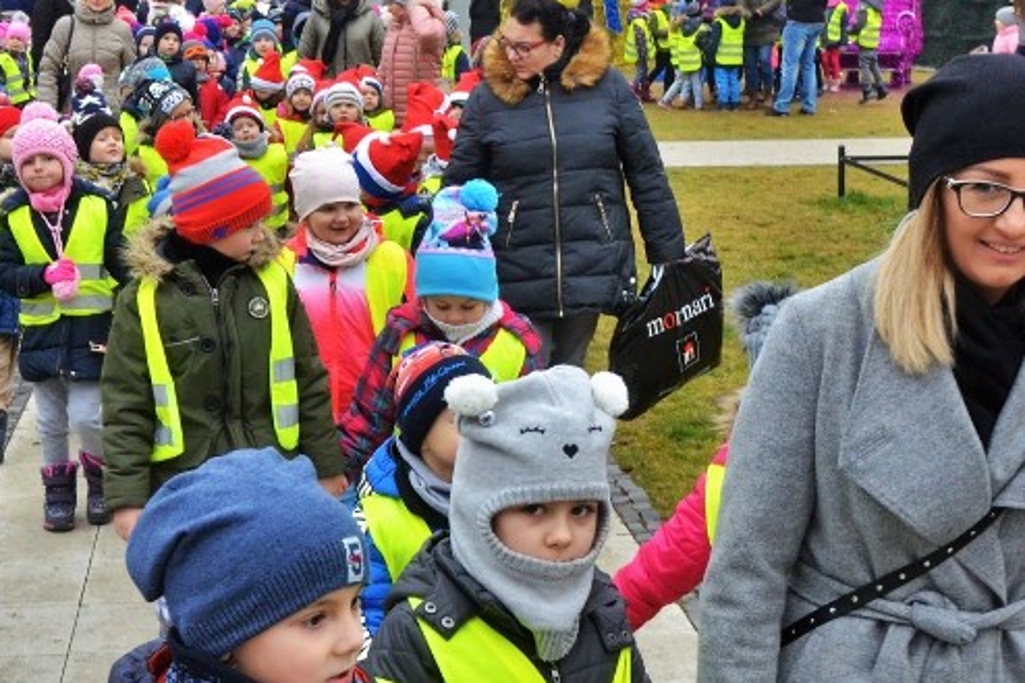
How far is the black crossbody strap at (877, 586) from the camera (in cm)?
292.0
